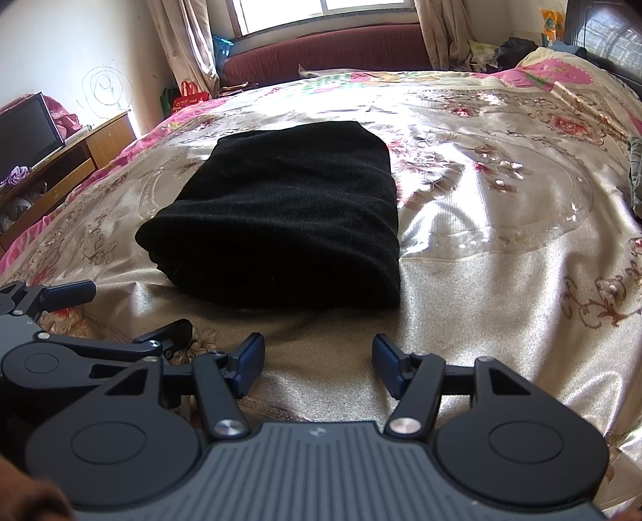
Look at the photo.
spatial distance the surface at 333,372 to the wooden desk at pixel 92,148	159 centimetres
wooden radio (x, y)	wooden radio not found
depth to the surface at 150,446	5 centimetres
